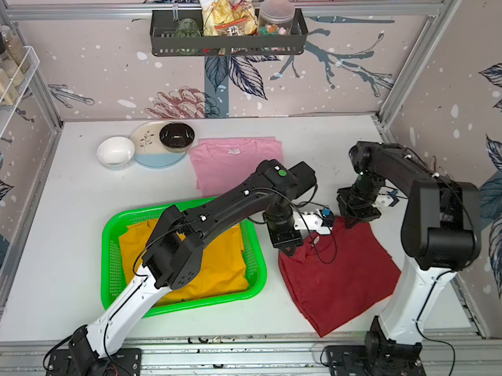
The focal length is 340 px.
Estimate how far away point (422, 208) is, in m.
0.54
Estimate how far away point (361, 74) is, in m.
1.19
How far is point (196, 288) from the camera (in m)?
0.83
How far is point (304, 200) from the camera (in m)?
0.77
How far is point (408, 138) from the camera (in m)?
1.14
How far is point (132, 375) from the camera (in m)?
0.73
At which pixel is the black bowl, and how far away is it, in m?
(177, 136), 1.146 m
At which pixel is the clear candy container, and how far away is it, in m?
(277, 14), 0.832 m
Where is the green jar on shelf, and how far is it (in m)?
(187, 26), 0.920 m
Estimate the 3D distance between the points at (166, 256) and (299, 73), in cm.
84.1
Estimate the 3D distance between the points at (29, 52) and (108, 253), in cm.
55.6
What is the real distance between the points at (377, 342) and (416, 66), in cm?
82.6
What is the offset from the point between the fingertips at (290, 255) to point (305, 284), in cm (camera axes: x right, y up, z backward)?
3.7, -7.3, -1.0
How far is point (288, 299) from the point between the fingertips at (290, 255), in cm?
10.8
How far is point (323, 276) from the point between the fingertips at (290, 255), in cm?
11.5
